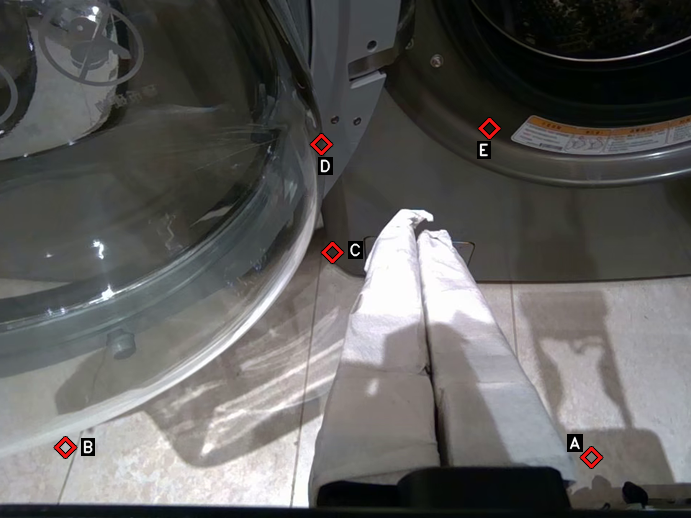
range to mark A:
662 millimeters.
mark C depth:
806 millimeters.
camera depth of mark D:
383 millimeters.
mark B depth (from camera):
732 millimeters.
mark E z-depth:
529 millimeters.
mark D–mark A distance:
606 millimeters.
